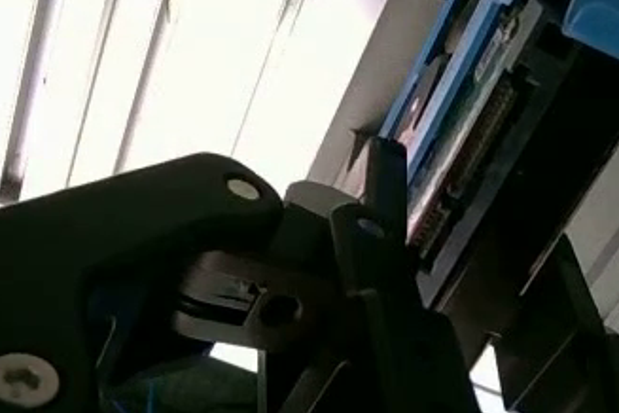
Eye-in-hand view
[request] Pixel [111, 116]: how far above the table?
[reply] It's 0 millimetres up.
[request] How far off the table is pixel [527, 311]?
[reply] Its height is 153 millimetres.
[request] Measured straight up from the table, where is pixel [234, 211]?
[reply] Its height is 176 millimetres.
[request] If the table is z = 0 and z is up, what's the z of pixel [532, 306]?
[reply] It's 153 millimetres up.
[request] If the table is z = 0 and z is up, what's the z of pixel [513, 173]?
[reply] It's 154 millimetres up.
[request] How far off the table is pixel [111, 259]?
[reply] Its height is 195 millimetres.
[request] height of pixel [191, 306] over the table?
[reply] It's 178 millimetres up.
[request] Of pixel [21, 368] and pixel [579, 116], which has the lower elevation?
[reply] It's pixel [579, 116].
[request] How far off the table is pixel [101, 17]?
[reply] It's 0 millimetres up.
